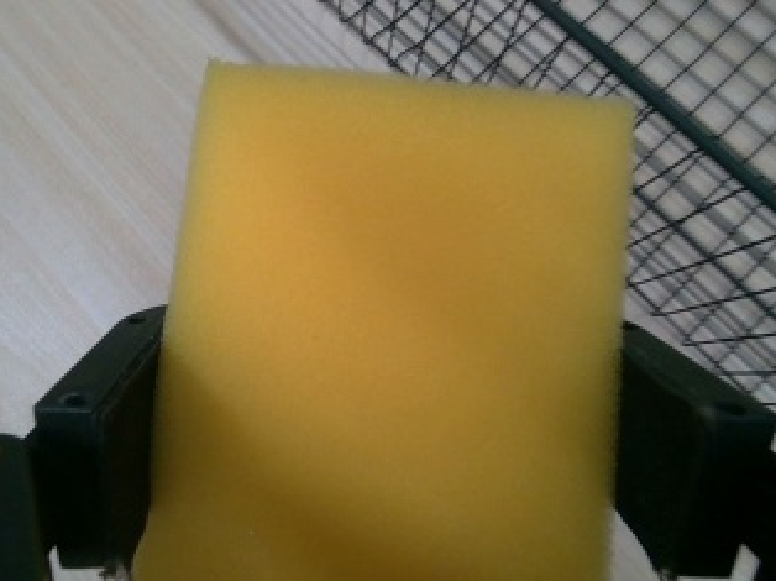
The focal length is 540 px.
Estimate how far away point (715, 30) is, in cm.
20.2
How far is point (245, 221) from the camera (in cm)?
7.2
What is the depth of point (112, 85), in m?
0.21
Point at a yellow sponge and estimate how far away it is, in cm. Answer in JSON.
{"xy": [389, 335], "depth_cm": 7.0}
